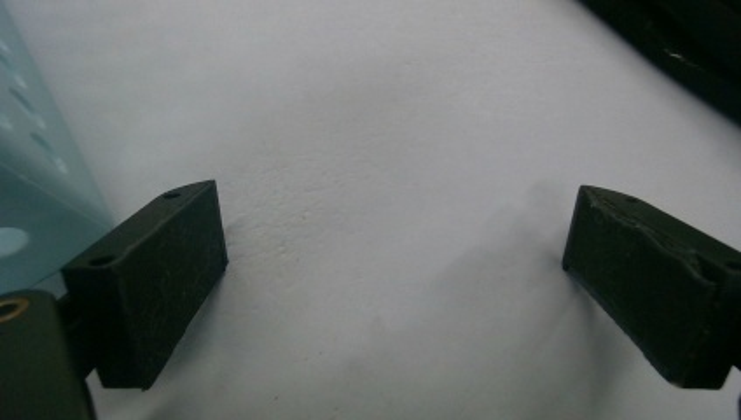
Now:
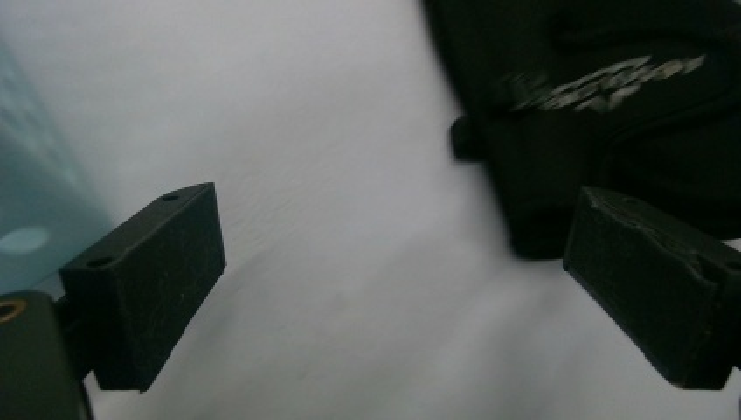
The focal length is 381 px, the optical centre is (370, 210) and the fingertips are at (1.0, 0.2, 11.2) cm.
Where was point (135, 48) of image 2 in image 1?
[152, 25]
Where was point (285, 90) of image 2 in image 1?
[317, 73]
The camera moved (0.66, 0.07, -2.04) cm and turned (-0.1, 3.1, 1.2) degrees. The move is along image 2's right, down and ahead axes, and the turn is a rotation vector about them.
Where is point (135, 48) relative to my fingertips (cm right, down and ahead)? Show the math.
Match in image 1: (152, 25)
Lens distortion: small
Corrected for the turn = (152, 25) rotated by (0.1, -3.1, -1.2) degrees = (119, 23)
Parallax in y = 23 - 48 = -25 px
Pixels from centre = 23 - 210 = -187 px
Depth = (focal length × move down - pixels from centre × move ahead) / parallax = (381 × 0.07 - (-187) × (-2.04)) / (-25) = (26.67 - 381.48) / (-25) = -354.81 / (-25) = 14.2 cm
Right of the camera ≈ -8.9 cm
Down from the camera ≈ -6.1 cm
Offset = (right, down, depth) - fingertips = (-8.9, -6.1, 14.2) - (1.0, 0.2, 11.2) = (-9.9, -6.3, 3.0) cm
Between the fingers? no
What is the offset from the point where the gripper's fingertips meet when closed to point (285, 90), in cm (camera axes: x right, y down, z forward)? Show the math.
Match in image 1: (317, 73)
Lens distortion: small
Corrected for the turn = (317, 73) rotated by (0.1, -3.1, -1.2) degrees = (293, 72)
Parallax in y = 72 - 90 = -18 px
Pixels from centre = 72 - 210 = -138 px
Depth = (focal length × move down - pixels from centre × move ahead) / parallax = (381 × 0.07 - (-138) × (-2.04)) / (-18) = (26.67 - 281.52) / (-18) = -254.85 / (-18) = 14.2 cm
Right of the camera = (x - centre x) × depth / focal length = (285 - 370) × 14.2 / 381 = -3.2 cm
Down from the camera = (y - centre y) × depth / focal length = (90 - 210) × 14.2 / 381 = -4.5 cm
Offset = (right, down, depth) - fingertips = (-3.2, -4.5, 14.2) - (1.0, 0.2, 11.2) = (-4.2, -4.7, 3.0) cm
Between the fingers? no
